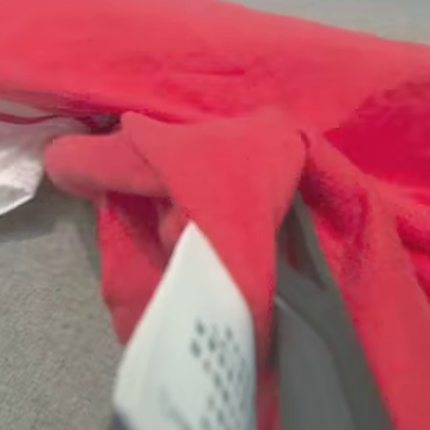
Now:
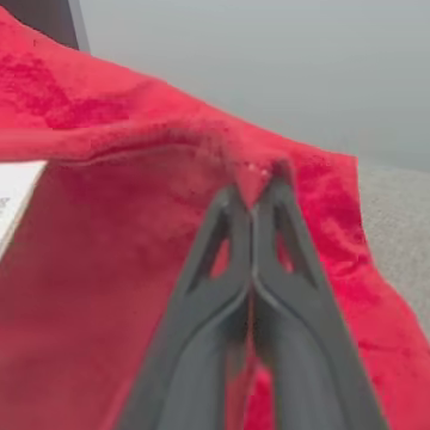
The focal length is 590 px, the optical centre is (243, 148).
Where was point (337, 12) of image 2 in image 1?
out of view
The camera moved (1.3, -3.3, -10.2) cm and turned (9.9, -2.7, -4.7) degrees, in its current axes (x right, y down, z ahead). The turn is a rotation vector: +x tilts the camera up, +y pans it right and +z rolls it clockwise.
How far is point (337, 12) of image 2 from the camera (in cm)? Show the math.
In image 1: out of view, so can't triangulate
Depth ~ 70.7 cm
